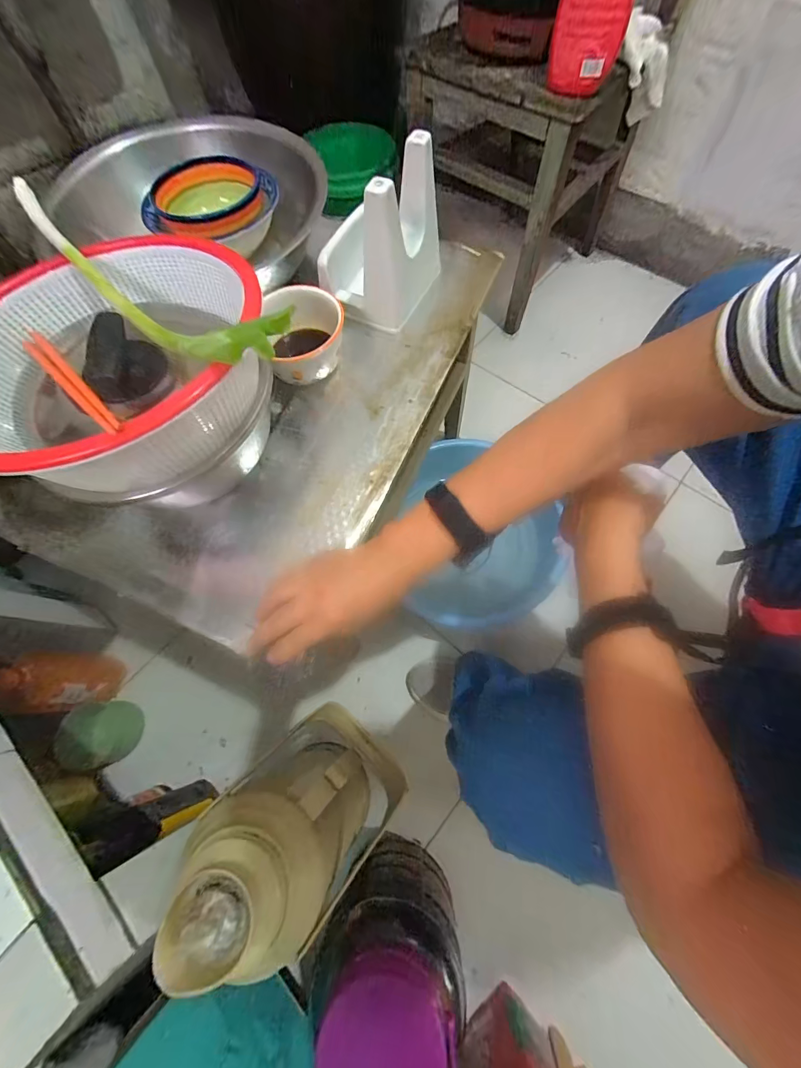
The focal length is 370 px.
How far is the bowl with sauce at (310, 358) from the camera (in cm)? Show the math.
Edge pixels: (302, 284), (302, 386)
Physical size ≈ 12.1 cm
Size in pixels = 386 - 284 = 102 px
Distance from the camera = focal length * physical size / size in pixels = 370 * 12.1 / 102 = 43.9 cm
